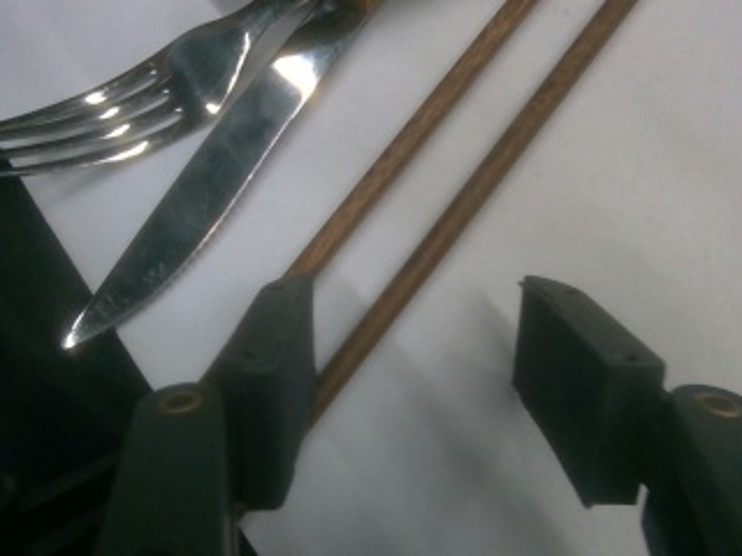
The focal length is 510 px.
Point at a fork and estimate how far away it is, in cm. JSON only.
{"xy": [117, 121], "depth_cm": 12.4}
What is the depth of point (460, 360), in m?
0.111
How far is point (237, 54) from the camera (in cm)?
12.7
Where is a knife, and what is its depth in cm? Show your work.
Position in the image: (177, 230)
Endpoints: (193, 155), (242, 190)
Size in the image = √((242 - 193)² + (190 - 155)²) = 60 px
Physical size ≈ 1.5 cm
Distance from the camera = focal length × physical size / size in the image = 510 × 1.5 / 60 = 12.8 cm
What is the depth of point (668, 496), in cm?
6.2
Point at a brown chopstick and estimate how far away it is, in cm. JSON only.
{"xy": [369, 330], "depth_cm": 11.2}
